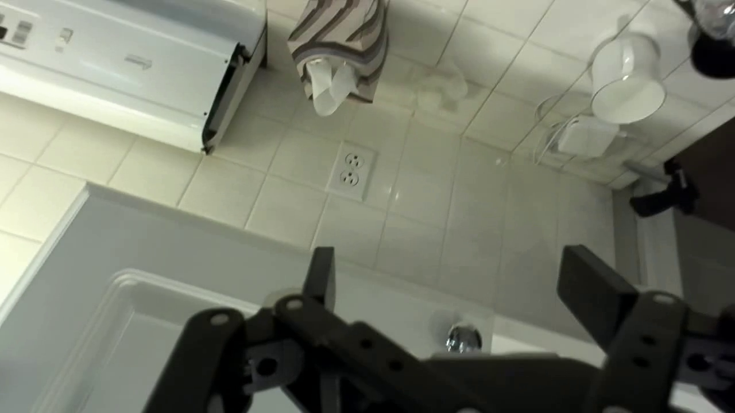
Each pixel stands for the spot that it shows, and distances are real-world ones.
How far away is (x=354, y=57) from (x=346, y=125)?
23.2cm

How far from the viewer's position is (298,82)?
785 mm

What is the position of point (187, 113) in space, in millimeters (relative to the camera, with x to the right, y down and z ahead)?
(-256, -134, 589)

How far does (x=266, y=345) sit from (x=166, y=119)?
56.2 cm

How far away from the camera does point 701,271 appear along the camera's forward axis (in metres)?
0.90

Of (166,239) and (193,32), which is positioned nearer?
(166,239)

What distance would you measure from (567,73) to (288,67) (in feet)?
1.56

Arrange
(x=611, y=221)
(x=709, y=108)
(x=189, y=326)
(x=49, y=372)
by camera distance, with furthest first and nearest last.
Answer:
1. (x=611, y=221)
2. (x=709, y=108)
3. (x=49, y=372)
4. (x=189, y=326)

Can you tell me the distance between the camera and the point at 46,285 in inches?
11.11

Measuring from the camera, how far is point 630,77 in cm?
55.9

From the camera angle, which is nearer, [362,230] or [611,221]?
[362,230]

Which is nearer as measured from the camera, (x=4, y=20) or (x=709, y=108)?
(x=4, y=20)

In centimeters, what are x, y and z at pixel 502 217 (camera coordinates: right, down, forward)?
(25.0, 1.5, 80.3)

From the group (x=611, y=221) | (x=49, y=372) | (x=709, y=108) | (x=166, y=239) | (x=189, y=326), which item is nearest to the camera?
(x=189, y=326)

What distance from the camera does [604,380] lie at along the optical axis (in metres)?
0.08

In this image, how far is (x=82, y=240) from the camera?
30.1 centimetres

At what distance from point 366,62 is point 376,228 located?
27.8 cm

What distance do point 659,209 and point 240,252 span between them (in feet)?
2.77

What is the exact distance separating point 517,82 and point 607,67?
150 millimetres

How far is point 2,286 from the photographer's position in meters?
0.57

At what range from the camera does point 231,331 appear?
0.10 m

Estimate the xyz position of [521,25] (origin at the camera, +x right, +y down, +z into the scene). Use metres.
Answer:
(0.220, -0.270, 0.617)

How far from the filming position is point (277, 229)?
0.68 metres
